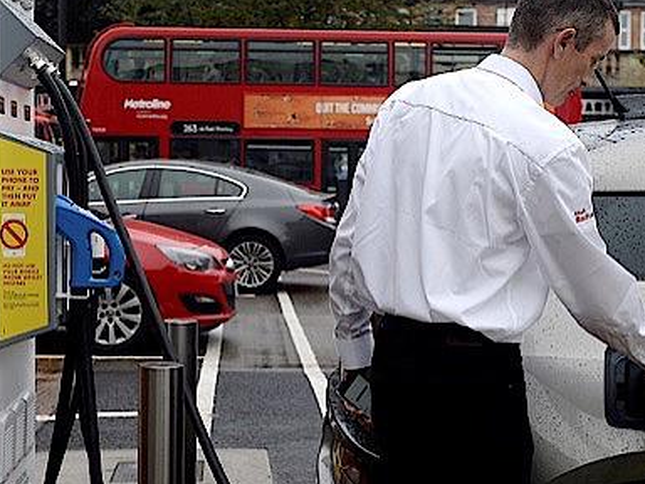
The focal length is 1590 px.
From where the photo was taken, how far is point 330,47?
28.1 metres

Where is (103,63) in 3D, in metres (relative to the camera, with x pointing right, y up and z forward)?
(-3.83, 3.12, 27.92)

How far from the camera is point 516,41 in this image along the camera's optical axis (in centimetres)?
375

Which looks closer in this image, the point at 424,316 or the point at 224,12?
the point at 424,316

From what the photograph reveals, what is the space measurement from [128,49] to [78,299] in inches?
942

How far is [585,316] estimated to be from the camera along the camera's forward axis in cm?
359

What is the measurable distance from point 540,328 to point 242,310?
40.4 ft

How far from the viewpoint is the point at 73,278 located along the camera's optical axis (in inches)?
178

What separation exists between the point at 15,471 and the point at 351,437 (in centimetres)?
102

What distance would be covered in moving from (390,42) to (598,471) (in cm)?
2429

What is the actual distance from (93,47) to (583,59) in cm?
2487

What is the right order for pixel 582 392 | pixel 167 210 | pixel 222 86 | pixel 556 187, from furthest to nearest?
pixel 222 86 → pixel 167 210 → pixel 582 392 → pixel 556 187

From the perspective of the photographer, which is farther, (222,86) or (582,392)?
(222,86)

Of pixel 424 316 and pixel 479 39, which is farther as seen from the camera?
pixel 479 39

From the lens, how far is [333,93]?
91.9 ft

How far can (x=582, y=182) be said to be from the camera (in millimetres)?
3479

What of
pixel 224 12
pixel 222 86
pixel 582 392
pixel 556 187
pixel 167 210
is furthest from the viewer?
pixel 224 12

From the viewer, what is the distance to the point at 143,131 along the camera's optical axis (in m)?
27.9

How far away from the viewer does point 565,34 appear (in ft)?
12.1

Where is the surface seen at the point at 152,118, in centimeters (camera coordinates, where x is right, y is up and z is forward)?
(-297, 215, 2783)

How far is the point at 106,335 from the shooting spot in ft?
39.8

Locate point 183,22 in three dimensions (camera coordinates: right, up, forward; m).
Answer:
(-3.40, 5.38, 39.30)

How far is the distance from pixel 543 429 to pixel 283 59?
24.1 metres
